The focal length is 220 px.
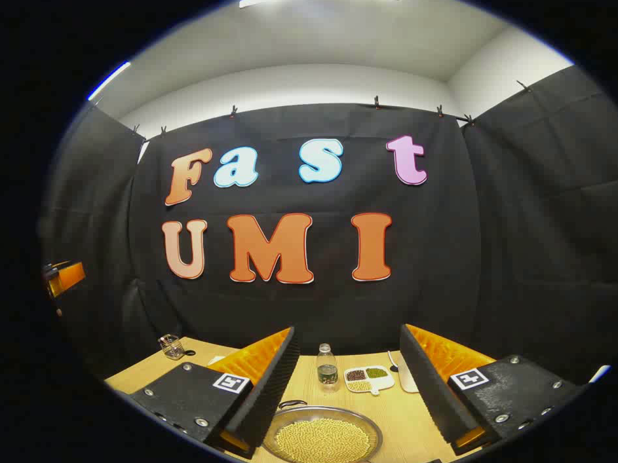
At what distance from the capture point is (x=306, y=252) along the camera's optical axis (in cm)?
81.8

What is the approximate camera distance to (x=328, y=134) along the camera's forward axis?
0.883 metres

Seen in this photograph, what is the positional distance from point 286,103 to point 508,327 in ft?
6.057

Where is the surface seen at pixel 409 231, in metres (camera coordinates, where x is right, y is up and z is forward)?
(0.412, 0.002, 0.787)

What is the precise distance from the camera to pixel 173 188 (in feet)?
2.857

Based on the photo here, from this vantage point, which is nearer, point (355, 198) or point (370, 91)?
point (355, 198)

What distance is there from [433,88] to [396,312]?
188.5 cm

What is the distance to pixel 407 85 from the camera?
1.108m

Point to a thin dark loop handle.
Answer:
[291, 403]

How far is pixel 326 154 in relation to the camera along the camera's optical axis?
867mm

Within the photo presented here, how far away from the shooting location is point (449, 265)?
0.743 meters

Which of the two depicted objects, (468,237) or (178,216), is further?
(178,216)

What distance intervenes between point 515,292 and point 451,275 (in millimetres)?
319

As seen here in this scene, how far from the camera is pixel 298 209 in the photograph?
0.844m

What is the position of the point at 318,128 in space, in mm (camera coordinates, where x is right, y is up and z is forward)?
(26, 563, 893)

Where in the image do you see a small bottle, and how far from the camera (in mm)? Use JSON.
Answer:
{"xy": [327, 370], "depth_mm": 456}

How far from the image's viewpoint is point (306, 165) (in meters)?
0.867

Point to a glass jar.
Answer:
(172, 347)

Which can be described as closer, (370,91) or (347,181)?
(347,181)

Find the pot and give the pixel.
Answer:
(326, 437)

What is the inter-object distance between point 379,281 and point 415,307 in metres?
0.213
